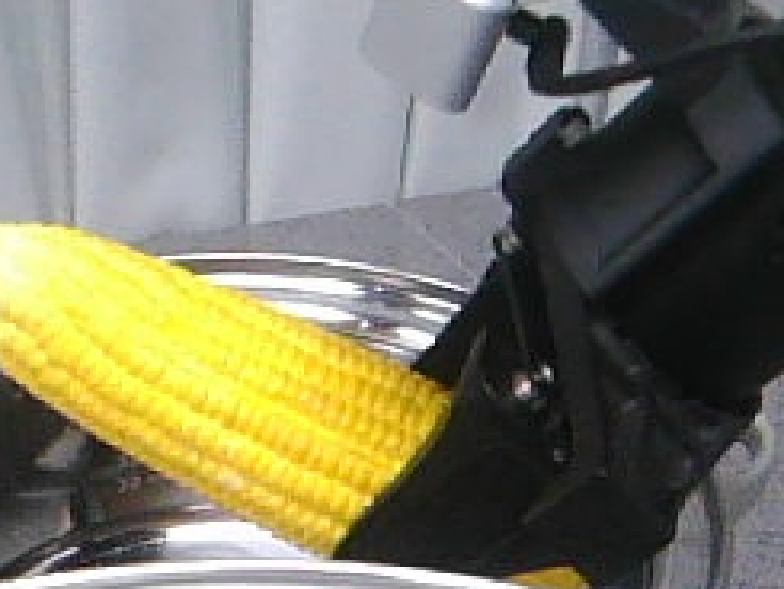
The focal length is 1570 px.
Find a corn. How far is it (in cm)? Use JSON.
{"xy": [244, 401], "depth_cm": 35.7}
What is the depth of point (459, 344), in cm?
37.4
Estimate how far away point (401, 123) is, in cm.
84.3
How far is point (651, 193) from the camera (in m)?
0.304
